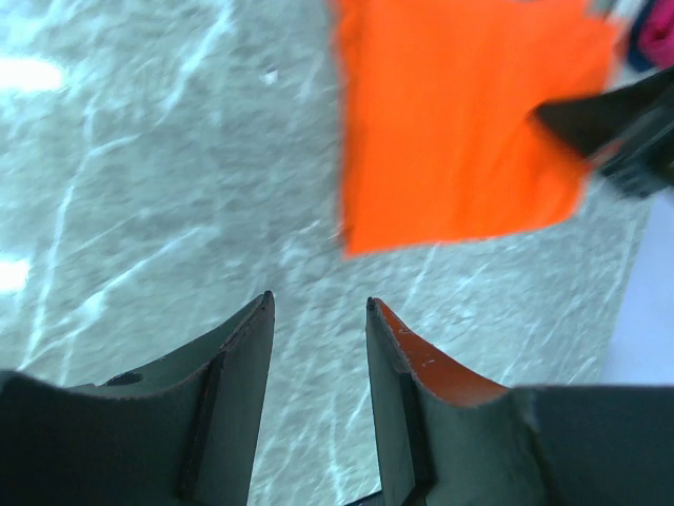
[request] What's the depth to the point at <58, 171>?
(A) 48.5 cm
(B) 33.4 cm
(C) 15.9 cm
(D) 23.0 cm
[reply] (D)
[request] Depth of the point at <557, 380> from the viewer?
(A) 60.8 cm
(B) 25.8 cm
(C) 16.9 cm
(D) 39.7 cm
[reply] (A)
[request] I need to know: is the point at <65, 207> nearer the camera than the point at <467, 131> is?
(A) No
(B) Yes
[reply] (B)
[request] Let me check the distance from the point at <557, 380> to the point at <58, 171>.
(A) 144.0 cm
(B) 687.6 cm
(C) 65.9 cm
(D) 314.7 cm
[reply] (C)
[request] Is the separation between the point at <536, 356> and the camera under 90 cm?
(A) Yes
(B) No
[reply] (A)
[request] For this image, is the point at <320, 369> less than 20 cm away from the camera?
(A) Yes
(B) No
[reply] (B)
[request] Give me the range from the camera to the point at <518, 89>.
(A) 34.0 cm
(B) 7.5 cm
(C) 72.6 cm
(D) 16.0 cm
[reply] (A)
